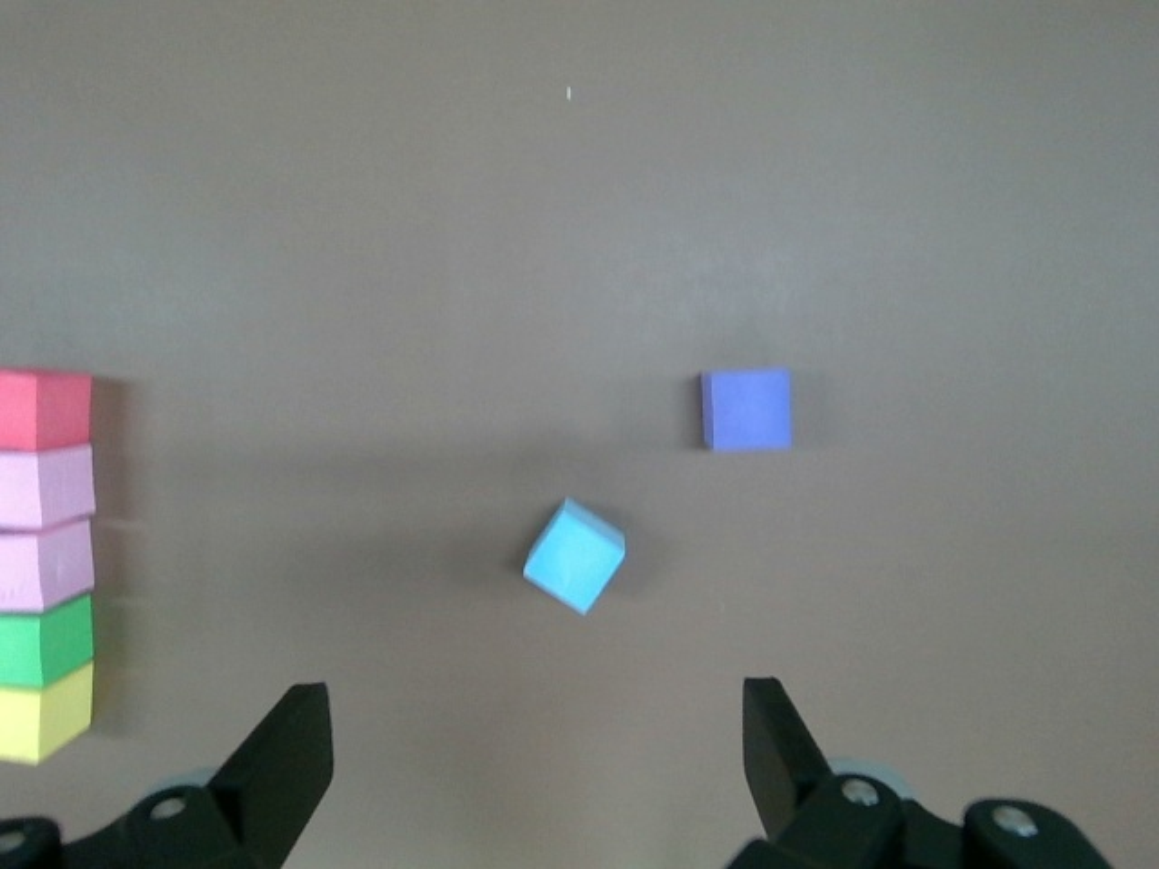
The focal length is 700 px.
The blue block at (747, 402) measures 6.5 centimetres across.
